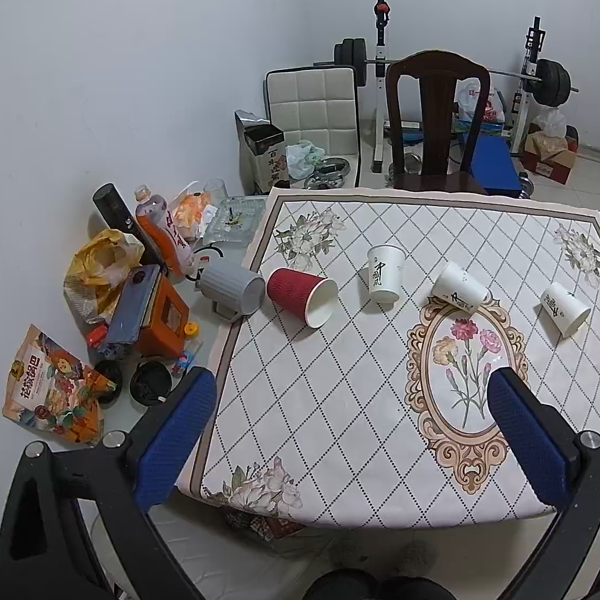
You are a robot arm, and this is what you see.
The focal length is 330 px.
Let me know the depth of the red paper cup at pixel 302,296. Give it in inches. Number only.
20.4
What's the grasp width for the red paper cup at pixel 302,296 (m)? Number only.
0.074
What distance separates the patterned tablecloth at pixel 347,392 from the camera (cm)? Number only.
49.3
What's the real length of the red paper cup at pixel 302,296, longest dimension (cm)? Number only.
12.7
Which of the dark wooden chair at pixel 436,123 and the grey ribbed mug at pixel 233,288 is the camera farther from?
dark wooden chair
